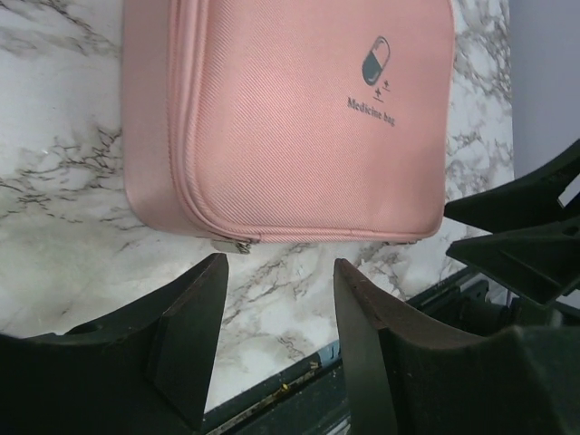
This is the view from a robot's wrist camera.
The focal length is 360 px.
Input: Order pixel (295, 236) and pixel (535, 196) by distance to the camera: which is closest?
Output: Pixel (295, 236)
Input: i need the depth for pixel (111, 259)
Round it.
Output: 9 inches
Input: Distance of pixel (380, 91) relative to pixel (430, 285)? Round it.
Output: 14 inches
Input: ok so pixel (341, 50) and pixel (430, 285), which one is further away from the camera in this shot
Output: Pixel (430, 285)
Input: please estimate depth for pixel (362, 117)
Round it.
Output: 9 inches
